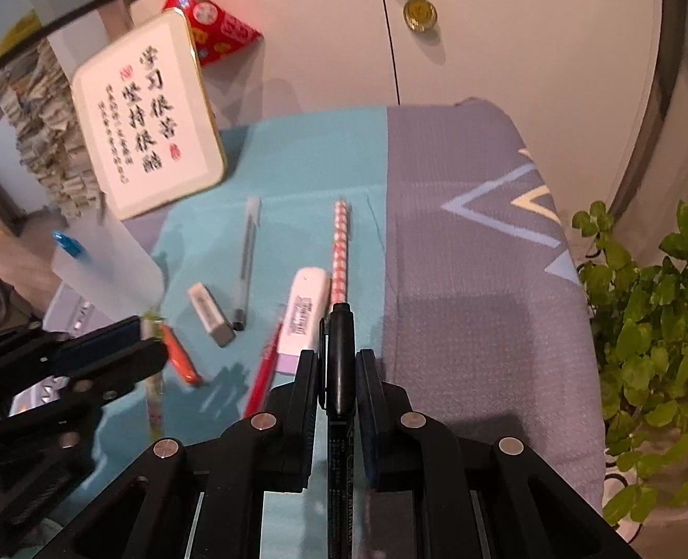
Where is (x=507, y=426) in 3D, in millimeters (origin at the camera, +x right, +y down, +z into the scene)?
(97, 87, 159)

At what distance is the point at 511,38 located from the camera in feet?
1.235

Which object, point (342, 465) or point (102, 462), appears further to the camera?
point (102, 462)

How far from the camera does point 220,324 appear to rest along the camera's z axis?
0.743 feet

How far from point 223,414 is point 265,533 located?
0.284ft

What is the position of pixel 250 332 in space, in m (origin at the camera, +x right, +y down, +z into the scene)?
(-0.070, 0.039, 0.231)

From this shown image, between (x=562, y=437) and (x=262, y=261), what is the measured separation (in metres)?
0.263

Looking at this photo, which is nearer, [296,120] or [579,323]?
[579,323]

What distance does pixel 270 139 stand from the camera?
39.5cm

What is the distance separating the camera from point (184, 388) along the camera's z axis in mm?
211

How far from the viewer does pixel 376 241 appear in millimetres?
259

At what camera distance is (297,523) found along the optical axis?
0.146m

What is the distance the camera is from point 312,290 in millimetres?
220

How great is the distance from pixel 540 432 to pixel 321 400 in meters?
0.138

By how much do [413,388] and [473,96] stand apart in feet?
1.806

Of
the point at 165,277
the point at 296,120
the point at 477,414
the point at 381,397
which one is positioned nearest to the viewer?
the point at 381,397

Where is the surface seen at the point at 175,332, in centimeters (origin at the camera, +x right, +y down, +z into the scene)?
(-14.3, 4.5, 24.3)

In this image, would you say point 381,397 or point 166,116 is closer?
point 381,397

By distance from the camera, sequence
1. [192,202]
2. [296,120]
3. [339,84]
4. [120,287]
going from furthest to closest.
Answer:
[339,84] > [296,120] > [192,202] > [120,287]

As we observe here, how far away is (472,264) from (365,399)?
0.172 meters

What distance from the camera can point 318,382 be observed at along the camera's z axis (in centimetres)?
11.1

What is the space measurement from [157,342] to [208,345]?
0.344ft

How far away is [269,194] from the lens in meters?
0.321
